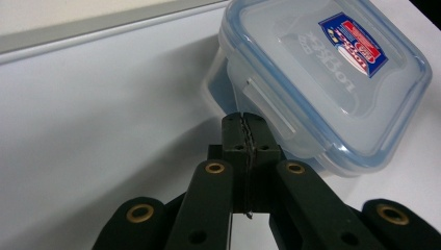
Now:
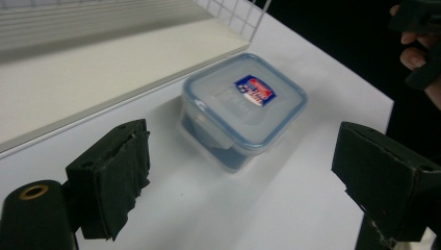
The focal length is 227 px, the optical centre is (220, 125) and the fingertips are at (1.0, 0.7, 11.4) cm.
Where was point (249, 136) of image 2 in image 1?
[352, 139]
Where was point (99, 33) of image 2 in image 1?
out of view
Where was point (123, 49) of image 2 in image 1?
out of view
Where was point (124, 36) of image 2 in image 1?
out of view
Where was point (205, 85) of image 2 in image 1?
[267, 17]
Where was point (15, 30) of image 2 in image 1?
out of view
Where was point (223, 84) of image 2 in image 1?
[299, 21]
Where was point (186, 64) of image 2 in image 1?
out of view
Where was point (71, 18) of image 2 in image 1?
out of view
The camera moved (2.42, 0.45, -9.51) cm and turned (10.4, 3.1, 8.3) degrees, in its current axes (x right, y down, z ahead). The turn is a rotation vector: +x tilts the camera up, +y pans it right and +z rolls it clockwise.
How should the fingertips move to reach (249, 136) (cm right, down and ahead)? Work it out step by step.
Match in image 1: (352, 139)
Lens distortion: small
Without the rotation = (352, 139) rotated by (-10.4, -3.1, -8.3) degrees = (342, 162)
Shift in x = 342 - 249 = 93 px
Pixels from centre = 342 - 220 = 122 px
Depth = (focal length * move right - pixels from centre * move ahead) / shift = (227 * 2.42 - 122 * (-9.51)) / 93 = (549.34 - (-1160.22)) / 93 = 1709.56 / 93 = 18.4 cm
Right of the camera = (x - centre x) * depth / focal length = (249 - 220) * 18.4 / 227 = 2.4 cm
Down from the camera = (y - centre y) * depth / focal length = (136 - 125) * 18.4 / 227 = 0.9 cm
From the fingertips = (right, down, depth) - fingertips = (2.4, 0.9, 18.4) - (1.0, 0.7, 11.4) = (1.4, 0.2, 7.0) cm
Would closing now pinch that exact spot? no
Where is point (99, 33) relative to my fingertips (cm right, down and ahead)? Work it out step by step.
Match in image 1: out of view, so can't triangulate
Depth by eye ~ 25.6 cm
Right of the camera ~ -13.9 cm
Down from the camera ~ -10.4 cm
From the fingertips = (right, down, depth) - fingertips = (-13.9, -10.4, 25.6) - (1.0, 0.7, 11.4) = (-14.9, -11.1, 14.2) cm
Would closing now pinch that exact spot? no
